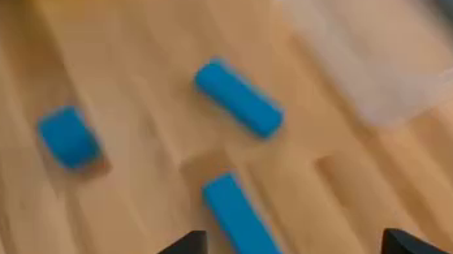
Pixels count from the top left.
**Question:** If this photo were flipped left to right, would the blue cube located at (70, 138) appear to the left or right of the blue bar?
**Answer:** right

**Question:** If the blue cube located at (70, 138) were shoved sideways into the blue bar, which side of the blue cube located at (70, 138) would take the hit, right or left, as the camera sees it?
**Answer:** right

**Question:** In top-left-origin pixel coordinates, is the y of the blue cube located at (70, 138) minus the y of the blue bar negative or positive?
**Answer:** negative

